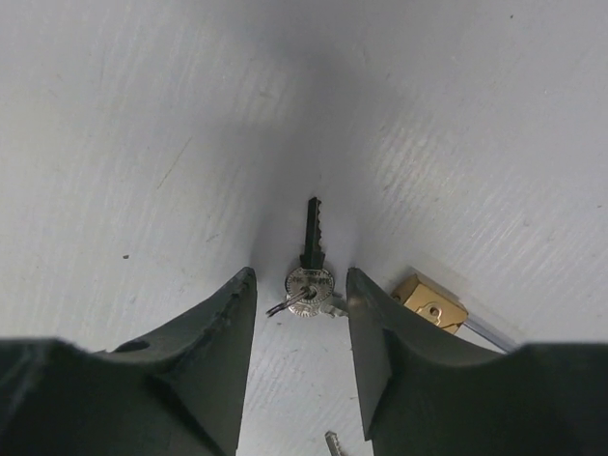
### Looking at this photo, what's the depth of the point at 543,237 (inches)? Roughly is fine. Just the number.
6

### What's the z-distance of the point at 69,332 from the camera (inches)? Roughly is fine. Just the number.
7

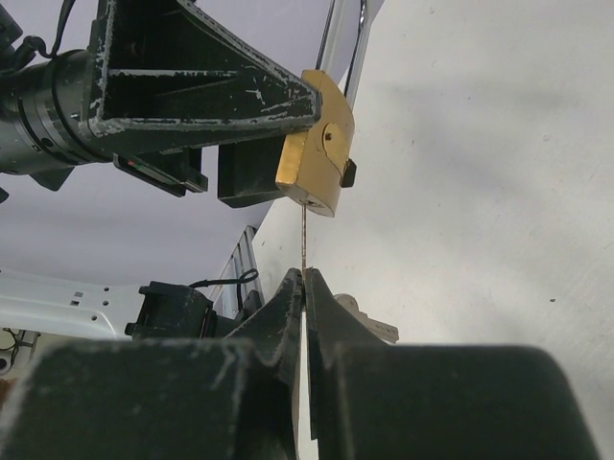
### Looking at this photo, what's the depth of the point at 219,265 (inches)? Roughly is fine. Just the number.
30

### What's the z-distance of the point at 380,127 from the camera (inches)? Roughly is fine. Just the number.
16

